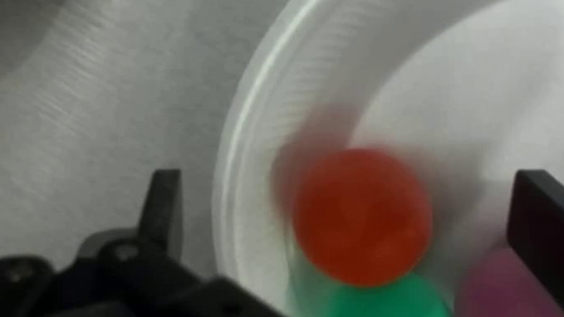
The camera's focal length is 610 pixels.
<question>Can you tell how far the red ball near (362, 217) is from the camera? In m, please. Just the number.</question>
<answer>0.170</answer>
<question>Depth of the point at (404, 143) from the viewer? In m, please. Just the number.</question>
<answer>0.191</answer>
<question>What is the distance between the camera and the point at (556, 89)? In m, please. Just the number.</question>
<answer>0.178</answer>
<question>Which one is less deep in the scene, the point at (520, 91) or the point at (80, 48)?</question>
<answer>point at (520, 91)</answer>
<question>Estimate how far from the lens the point at (173, 251) is. In m, please. Just the number.</question>
<answer>0.133</answer>
<question>what's the real distance the point at (404, 143) to the red ball near (362, 217)
In m, please. Just the number.</question>
<answer>0.034</answer>
<question>Could you work out the distance between the point at (354, 107) and the point at (80, 48)? In m, please. Just the number.</question>
<answer>0.099</answer>
<question>How far from the point at (520, 91) is the point at (173, 251)? In m, please. Just the number.</question>
<answer>0.110</answer>
